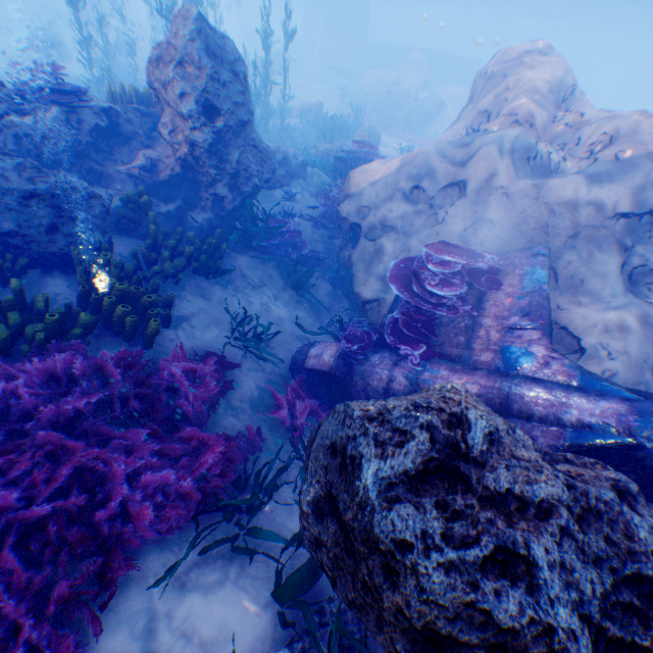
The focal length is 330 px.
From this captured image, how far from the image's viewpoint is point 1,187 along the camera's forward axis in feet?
16.3

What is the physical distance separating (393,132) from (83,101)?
22.3m

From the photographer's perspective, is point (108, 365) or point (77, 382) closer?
point (77, 382)

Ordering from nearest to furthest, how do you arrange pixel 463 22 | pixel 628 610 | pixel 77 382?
1. pixel 628 610
2. pixel 77 382
3. pixel 463 22

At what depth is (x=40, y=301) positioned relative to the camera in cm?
439

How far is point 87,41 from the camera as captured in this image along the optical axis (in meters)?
13.1

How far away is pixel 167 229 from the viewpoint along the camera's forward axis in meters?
7.52

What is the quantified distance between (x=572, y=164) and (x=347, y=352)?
20.8ft

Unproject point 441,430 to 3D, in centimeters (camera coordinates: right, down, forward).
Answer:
(85, 77, 241)

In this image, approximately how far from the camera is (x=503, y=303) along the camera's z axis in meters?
4.71

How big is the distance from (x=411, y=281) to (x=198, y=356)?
394 cm

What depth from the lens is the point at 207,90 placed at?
6895 millimetres

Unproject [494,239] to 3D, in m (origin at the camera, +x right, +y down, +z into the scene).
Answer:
(3.40, -1.77, 6.61)

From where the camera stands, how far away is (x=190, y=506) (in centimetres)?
371

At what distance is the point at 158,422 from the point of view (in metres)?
4.57

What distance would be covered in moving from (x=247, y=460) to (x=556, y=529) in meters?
3.90

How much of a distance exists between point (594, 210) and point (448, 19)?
251 feet

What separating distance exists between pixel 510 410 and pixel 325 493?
98.2 inches

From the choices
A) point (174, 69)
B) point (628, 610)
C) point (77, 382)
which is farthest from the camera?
point (174, 69)

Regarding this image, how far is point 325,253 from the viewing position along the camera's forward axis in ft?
33.1

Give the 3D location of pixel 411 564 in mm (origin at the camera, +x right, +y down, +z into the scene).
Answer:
(466, 1303, 1786)

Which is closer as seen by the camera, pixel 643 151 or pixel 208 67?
pixel 643 151

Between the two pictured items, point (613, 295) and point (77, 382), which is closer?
point (77, 382)
